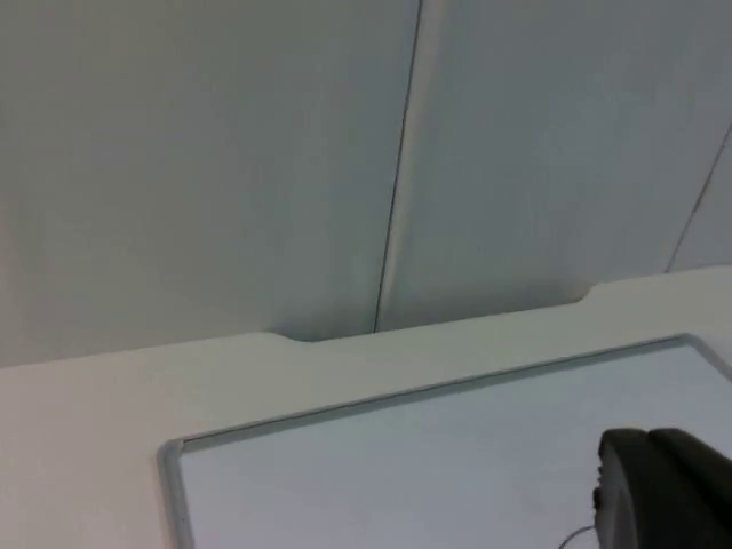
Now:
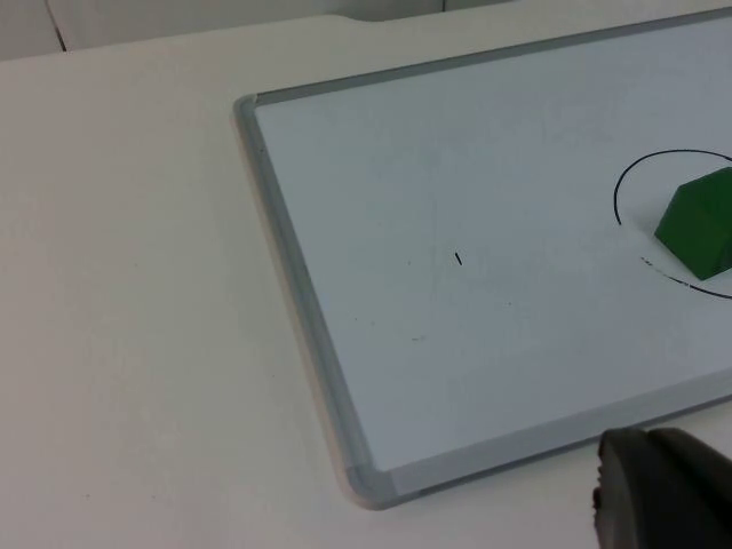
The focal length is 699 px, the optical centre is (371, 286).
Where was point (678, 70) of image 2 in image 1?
[603, 418]
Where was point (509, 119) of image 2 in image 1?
[443, 477]
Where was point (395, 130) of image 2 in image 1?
[327, 489]
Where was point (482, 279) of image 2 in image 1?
out of view
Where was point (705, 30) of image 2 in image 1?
[624, 368]
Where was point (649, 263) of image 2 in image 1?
out of view
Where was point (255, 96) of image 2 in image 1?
[181, 443]
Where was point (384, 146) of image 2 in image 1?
[316, 512]
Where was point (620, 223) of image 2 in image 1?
out of view
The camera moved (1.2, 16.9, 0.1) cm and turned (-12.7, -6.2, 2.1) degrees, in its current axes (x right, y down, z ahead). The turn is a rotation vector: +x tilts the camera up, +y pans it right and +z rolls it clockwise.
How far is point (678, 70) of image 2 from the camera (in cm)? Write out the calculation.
Match in image 1: (603, 418)
Lens distortion: small
With the camera's turn undone = (603, 418) rotated by (12.7, 6.2, -2.1) degrees = (688, 253)
Parallax in y = 253 − 70 = 183 px
Pixels from centre = 253 − 286 = -33 px
Depth = (focal length × move down − pixels from centre × move ahead) ÷ parallax = (699 × 16.9 − (-33) × 0.1) ÷ 183 = (11813.1 − (-3.3)) ÷ 183 = 11816.4 ÷ 183 = 64.6 cm
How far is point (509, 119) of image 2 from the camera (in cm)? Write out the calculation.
Match in image 1: (443, 477)
Lens distortion: small
With the camera's turn undone = (443, 477) rotated by (12.7, 6.2, -2.1) degrees = (521, 315)
Parallax in y = 315 − 119 = 196 px
Pixels from centre = 315 − 286 = 29 px
Depth = (focal length × move down − pixels from centre × move ahead) ÷ parallax = (699 × 16.9 − 29 × 0.1) ÷ 196 = (11813.1 − 2.9) ÷ 196 = 11810.2 ÷ 196 = 60.3 cm
